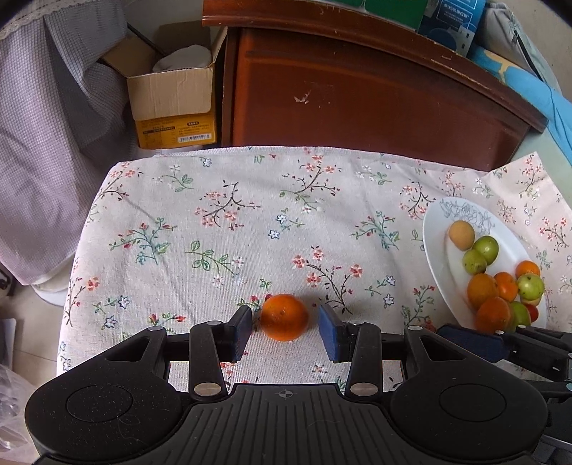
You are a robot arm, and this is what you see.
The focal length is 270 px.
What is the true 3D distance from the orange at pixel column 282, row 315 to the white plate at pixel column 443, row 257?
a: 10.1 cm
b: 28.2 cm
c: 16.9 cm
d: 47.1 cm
c

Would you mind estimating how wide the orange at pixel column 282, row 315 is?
2.9 cm

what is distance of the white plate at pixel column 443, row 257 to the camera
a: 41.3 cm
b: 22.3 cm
b

